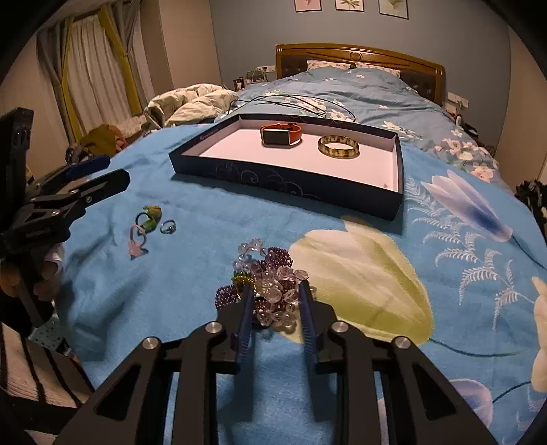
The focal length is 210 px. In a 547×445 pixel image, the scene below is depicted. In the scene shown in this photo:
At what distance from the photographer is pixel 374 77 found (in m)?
1.21

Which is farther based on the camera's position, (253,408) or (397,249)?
(397,249)

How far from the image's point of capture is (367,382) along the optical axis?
1.81 inches

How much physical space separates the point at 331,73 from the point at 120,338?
6.865 feet

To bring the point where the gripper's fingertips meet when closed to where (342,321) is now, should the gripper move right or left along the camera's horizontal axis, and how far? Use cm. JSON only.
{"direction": "right", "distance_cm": 2.5}

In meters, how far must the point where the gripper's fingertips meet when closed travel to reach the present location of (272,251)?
0.04

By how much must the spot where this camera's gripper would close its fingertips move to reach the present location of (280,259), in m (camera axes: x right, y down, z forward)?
(0.003, -0.021, 0.021)

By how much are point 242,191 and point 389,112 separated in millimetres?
1012

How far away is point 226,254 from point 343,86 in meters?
1.26

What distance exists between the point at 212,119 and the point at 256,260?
0.88 meters

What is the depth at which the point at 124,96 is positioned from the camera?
1576 millimetres

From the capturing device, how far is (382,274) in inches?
5.59

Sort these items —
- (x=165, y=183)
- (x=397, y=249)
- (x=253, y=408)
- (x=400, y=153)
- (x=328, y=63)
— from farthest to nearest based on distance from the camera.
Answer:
(x=328, y=63) → (x=165, y=183) → (x=400, y=153) → (x=397, y=249) → (x=253, y=408)

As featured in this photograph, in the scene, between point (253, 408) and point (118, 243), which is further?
point (118, 243)

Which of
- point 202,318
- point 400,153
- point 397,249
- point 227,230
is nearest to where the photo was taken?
point 202,318

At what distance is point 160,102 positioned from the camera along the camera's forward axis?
26.96 inches

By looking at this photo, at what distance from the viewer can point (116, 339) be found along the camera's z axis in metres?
0.12

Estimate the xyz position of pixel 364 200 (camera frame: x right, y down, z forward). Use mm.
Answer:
(82, -34, 178)

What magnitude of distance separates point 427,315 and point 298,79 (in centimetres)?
203.9

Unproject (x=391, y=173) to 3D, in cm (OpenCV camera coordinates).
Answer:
(15.2, -8.3, 23.4)

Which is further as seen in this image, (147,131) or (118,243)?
(147,131)

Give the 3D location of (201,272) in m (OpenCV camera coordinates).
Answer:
(-0.058, 0.028, 0.159)

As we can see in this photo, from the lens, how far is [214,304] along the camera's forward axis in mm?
135

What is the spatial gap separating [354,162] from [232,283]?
8.53 inches

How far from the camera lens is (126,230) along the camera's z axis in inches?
7.97

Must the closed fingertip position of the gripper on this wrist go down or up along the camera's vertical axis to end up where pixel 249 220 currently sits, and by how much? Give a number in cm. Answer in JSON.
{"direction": "up", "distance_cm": 5.2}

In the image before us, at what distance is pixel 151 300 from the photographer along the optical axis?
0.468ft
